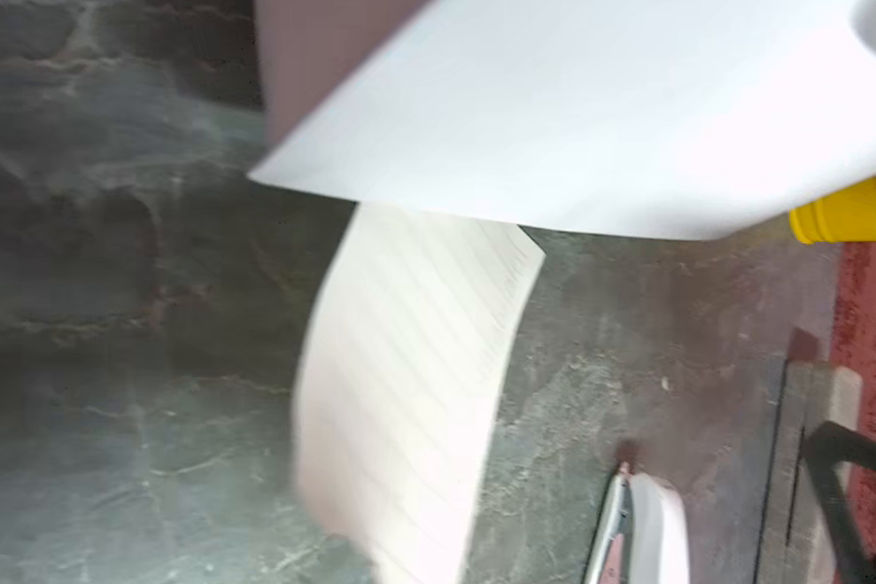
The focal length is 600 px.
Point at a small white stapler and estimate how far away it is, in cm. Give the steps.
Location: (642, 519)
Edges: (594, 539), (689, 563)
Apparent size = √((689 - 594)² + (563 - 539)²) = 98 px
Real size ≈ 4.0 cm
Distance = focal length × real size / apparent size = 600 × 4.0 / 98 = 24.5 cm
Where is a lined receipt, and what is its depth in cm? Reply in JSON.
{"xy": [430, 279], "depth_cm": 17.8}
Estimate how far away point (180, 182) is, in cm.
13.0
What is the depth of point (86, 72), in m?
0.12
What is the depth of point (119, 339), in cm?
12.5
